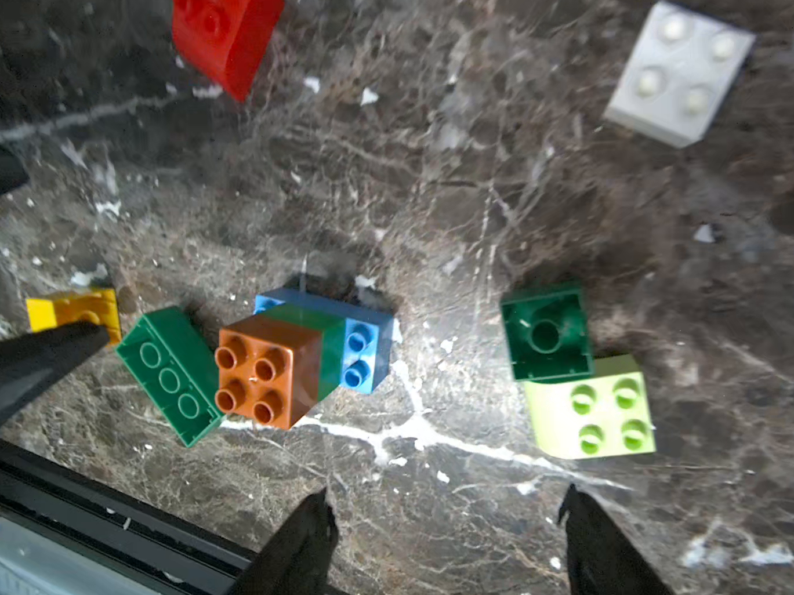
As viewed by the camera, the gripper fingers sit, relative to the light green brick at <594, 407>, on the left.
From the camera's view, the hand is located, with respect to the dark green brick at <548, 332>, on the left.
